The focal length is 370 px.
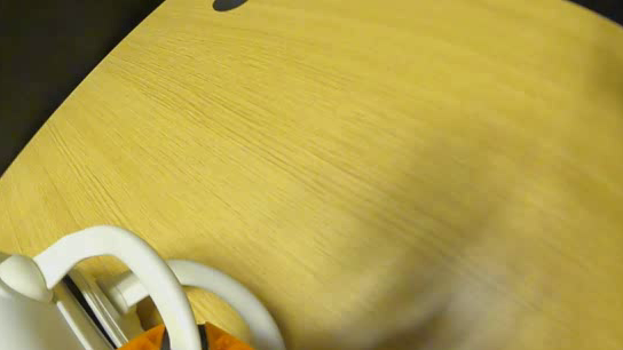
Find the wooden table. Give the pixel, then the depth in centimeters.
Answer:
[378, 128], 25.7 centimeters

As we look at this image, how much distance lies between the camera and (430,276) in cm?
19.3

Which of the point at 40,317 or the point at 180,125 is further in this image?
the point at 180,125

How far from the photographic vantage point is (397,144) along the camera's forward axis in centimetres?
24.5

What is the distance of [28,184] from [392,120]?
16.28 inches

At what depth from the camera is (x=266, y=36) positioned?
359mm

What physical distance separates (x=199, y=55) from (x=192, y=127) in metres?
0.12

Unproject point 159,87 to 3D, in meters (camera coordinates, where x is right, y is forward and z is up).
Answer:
(-0.162, 0.368, 0.112)

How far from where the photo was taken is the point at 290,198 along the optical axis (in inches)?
9.82

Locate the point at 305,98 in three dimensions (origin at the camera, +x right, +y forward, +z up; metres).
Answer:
(-0.003, 0.296, 0.070)

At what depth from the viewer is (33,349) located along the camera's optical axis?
105 millimetres

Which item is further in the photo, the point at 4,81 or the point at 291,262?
the point at 4,81

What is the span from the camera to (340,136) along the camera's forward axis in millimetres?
264

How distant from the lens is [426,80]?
0.27 meters

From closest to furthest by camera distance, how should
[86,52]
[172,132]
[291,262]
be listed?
[291,262] < [172,132] < [86,52]

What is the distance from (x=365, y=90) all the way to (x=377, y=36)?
0.251ft

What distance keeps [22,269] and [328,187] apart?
0.625 feet

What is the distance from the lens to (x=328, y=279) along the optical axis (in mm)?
208
